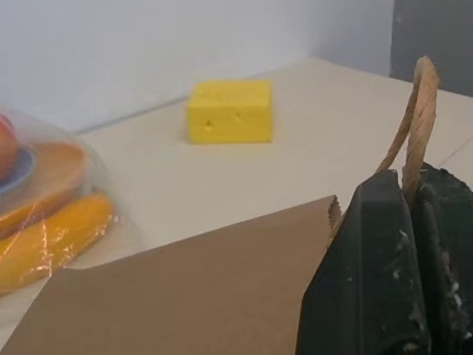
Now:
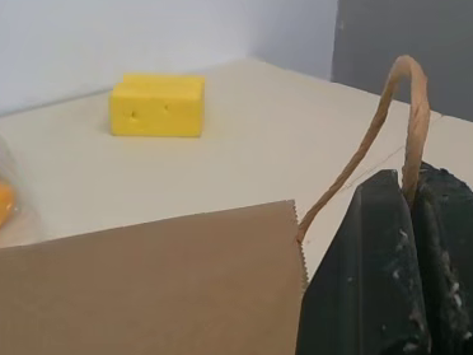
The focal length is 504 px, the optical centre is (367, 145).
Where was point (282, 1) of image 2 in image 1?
[340, 0]
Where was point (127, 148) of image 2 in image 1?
[205, 155]
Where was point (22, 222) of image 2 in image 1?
[121, 231]
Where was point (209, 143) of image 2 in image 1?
[279, 147]
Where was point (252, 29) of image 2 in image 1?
[312, 30]
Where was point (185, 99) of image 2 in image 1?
[255, 107]
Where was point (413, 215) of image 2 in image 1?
on the gripper
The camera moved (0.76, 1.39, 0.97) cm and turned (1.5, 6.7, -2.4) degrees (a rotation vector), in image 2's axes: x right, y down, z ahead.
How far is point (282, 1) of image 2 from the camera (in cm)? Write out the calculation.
In image 1: (340, 0)
Lens distortion: small
Without the rotation = (340, 0) rotated by (-1.5, -6.7, 2.4) degrees = (287, 10)
Disparity in y = 10 - 1 = 9 px, too small to triangulate
Estimated depth: about 92.0 cm
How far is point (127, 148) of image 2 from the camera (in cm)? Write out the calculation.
In image 1: (205, 155)
Lens distortion: small
Without the rotation = (205, 155) rotated by (-1.5, -6.7, 2.4) degrees = (136, 161)
Disparity in y = 161 - 148 = 13 px
Pixels from centre = 161 - 145 = 16 px
Depth = (focal length * move down - pixels from centre * move ahead) / disparity = (504 * 1.39 - 16 * 0.97) / 13 = (700.56 - 15.52) / 13 = 685.04 / 13 = 52.7 cm
